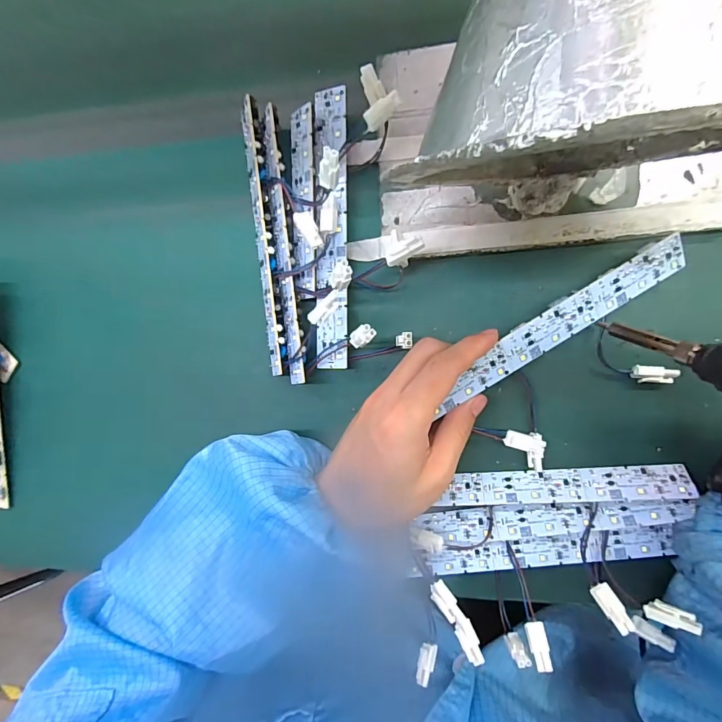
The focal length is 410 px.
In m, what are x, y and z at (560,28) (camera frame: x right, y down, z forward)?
(0.060, -0.098, 0.123)

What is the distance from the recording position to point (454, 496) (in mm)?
268

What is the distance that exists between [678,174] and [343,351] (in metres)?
0.243

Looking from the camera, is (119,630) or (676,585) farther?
(119,630)

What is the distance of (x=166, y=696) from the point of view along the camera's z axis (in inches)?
9.85

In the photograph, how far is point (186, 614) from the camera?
24.7 centimetres

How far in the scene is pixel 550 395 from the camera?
28.0cm

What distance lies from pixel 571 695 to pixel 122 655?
13.12 inches

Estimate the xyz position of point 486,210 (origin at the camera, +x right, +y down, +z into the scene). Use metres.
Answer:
(0.087, -0.101, 0.279)

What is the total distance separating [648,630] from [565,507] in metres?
0.095

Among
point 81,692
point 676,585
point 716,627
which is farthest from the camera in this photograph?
point 81,692

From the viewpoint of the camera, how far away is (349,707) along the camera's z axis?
278 mm

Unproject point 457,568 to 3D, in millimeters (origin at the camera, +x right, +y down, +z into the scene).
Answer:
(69, 146, 273)

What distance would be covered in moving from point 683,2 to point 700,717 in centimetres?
37.6

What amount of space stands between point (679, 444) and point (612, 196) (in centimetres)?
16.8

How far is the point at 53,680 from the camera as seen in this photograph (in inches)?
10.91

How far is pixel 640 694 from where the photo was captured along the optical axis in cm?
26.0

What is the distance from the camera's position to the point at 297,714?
0.280m

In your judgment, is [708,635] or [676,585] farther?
[676,585]

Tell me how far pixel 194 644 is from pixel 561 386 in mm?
288

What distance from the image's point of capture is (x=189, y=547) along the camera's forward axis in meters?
0.266

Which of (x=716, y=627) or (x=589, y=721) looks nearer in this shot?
(x=716, y=627)

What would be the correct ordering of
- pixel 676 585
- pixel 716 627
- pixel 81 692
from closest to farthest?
1. pixel 716 627
2. pixel 676 585
3. pixel 81 692
